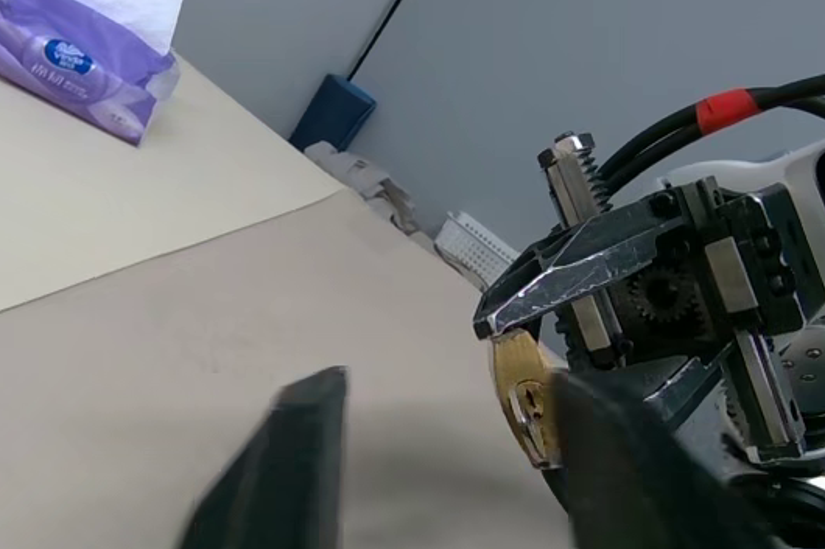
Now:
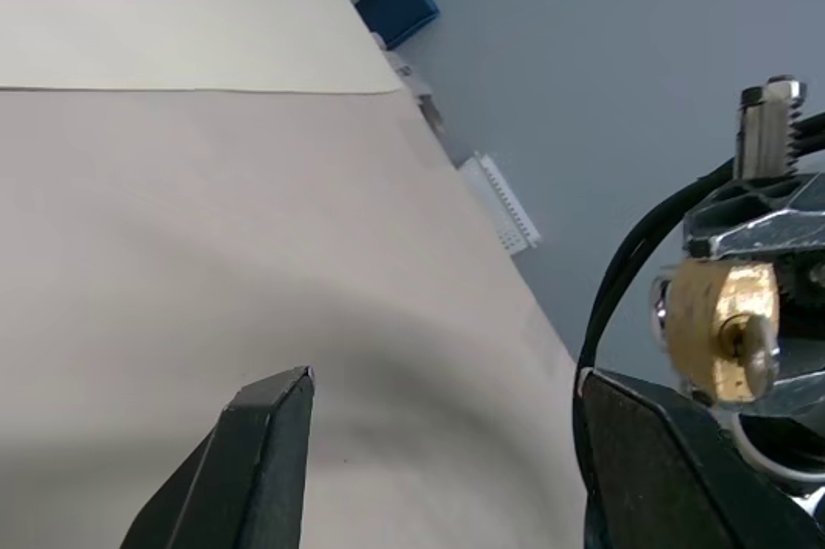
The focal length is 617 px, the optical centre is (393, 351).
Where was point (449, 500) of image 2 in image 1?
out of view
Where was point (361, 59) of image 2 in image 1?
[295, 177]
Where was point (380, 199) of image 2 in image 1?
[347, 302]
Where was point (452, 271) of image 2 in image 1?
[441, 343]
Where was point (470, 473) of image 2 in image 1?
[508, 541]
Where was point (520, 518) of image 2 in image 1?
out of view
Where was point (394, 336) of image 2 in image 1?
[390, 431]
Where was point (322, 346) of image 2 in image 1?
hidden
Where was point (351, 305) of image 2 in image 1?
hidden
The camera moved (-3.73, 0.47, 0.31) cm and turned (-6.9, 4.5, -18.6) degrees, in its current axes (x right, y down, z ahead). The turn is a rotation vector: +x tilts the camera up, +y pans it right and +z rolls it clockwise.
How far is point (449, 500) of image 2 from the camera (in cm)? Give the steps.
Match in image 1: out of view, so can't triangulate
Depth by eye ≈ 31.1 cm
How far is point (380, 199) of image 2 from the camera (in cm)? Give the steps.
Match in image 1: (347, 302)
Lens distortion: small
Without the rotation = (347, 302) rotated by (6.9, -4.5, 18.6) degrees = (328, 206)
Disparity in x = 328 - 380 = -52 px
Pixels from centre = 328 - 393 = -65 px
Depth = (focal length * move right - pixels from centre * move ahead) / disparity = (617 * (-3.73) - (-65) * 0.31) / (-52) = (-2301.41 - (-20.15)) / (-52) = -2281.26 / (-52) = 43.9 cm
